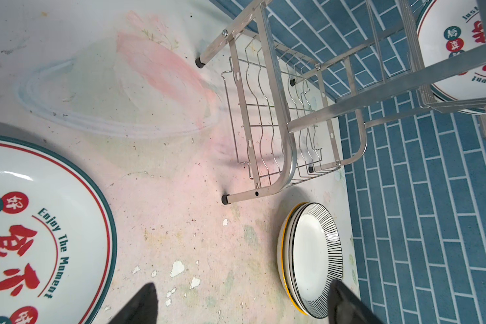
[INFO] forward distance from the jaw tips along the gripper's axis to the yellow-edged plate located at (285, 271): 8in
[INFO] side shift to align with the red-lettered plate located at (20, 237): 8in left
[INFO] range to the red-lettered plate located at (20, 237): 8in
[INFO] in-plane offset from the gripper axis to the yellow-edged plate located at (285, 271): 3in right / 10in down
